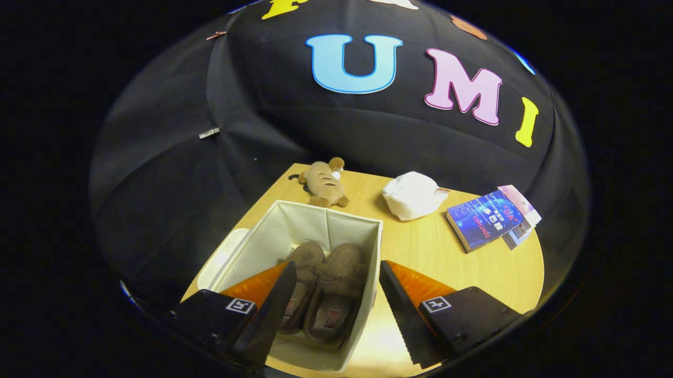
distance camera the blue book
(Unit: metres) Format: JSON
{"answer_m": 0.372}
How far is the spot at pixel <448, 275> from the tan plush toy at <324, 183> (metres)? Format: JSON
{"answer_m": 0.444}
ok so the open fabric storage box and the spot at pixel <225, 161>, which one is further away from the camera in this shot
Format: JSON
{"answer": "spot at pixel <225, 161>"}
